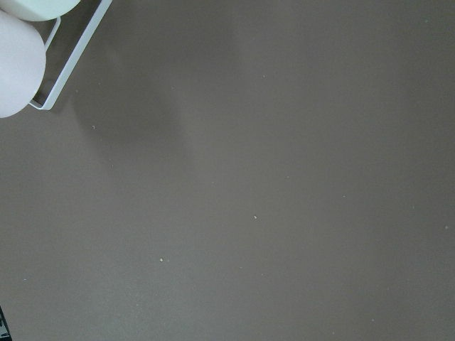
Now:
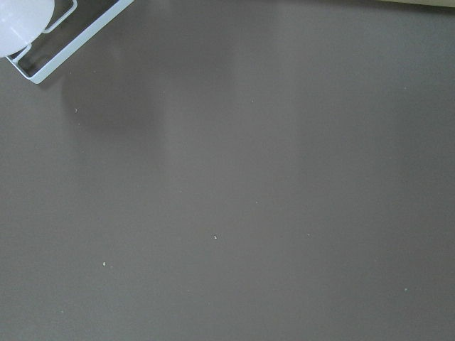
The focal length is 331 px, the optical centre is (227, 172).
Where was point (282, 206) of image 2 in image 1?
[314, 175]
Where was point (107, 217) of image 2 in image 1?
[152, 219]
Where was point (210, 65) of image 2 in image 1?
[211, 47]
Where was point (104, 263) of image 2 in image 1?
[161, 259]
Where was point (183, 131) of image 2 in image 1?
[201, 123]
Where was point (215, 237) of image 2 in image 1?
[255, 217]
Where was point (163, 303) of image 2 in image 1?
[221, 282]
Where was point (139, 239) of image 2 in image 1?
[186, 232]
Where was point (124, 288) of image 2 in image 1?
[184, 276]
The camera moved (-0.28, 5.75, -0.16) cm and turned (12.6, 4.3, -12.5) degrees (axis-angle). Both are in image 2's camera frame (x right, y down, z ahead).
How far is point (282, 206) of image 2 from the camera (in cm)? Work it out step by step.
Match in image 1: (314, 175)
Lens distortion: small
Without the rotation = (314, 175) rotated by (-12.6, -4.3, 12.5) degrees = (280, 265)
Shift in y = 265 - 206 = 59 px
Pixels from centre = 265 - 172 = 93 px
Depth = (focal length * move down - pixels from centre * move ahead) / shift = (331 * 5.75 - 93 * (-0.16)) / 59 = (1903.25 - (-14.88)) / 59 = 1918.13 / 59 = 32.5 cm
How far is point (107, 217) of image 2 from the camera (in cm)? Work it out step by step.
Match in image 1: (152, 219)
Lens distortion: small
Without the rotation = (152, 219) rotated by (-12.6, -4.3, 12.5) degrees = (103, 276)
Shift in y = 276 - 217 = 59 px
Pixels from centre = 276 - 172 = 104 px
Depth = (focal length * move down - pixels from centre * move ahead) / shift = (331 * 5.75 - 104 * (-0.16)) / 59 = (1903.25 - (-16.64)) / 59 = 1919.89 / 59 = 32.5 cm
